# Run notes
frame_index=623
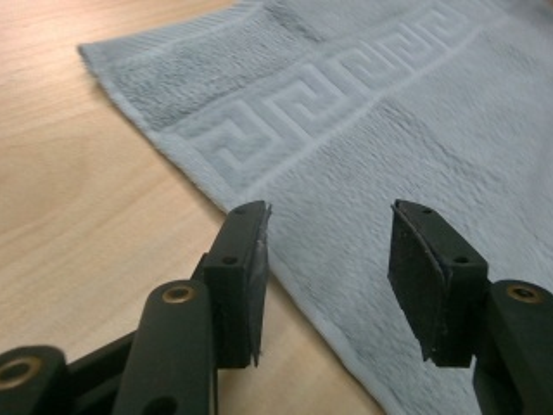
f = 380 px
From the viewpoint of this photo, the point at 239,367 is 0.075 m away.
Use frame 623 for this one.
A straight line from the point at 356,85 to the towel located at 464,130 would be 0.065 m long.
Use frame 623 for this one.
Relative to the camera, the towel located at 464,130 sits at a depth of 0.204 m.
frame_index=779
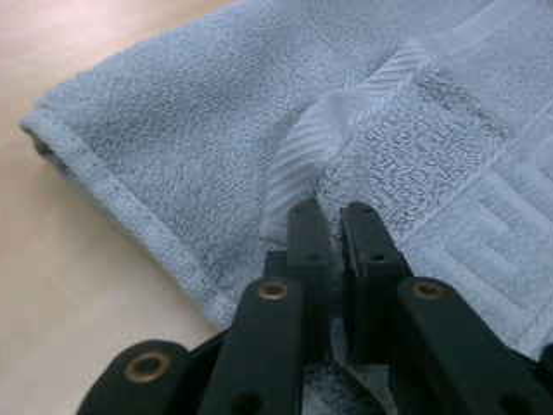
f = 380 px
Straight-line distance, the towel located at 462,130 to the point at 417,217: 0.065 m.
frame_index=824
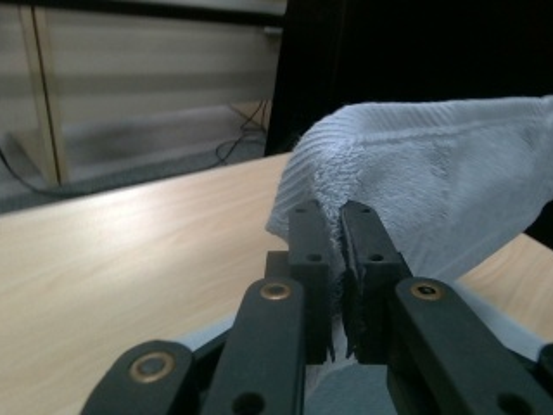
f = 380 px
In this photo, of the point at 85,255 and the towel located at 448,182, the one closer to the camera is the towel located at 448,182.
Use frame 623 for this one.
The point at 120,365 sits 0.066 m from the camera.
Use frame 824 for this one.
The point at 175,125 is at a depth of 2.067 m.
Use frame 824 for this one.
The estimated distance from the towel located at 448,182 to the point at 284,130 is 1.430 m.
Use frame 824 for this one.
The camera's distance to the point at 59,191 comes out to 1.437 m.
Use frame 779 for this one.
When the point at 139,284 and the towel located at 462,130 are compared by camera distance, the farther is the towel located at 462,130.
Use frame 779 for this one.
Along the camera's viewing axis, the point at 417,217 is 0.129 m out.
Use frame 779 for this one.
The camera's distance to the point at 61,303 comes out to 0.116 m.
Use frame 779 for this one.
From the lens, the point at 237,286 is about 0.099 m away.
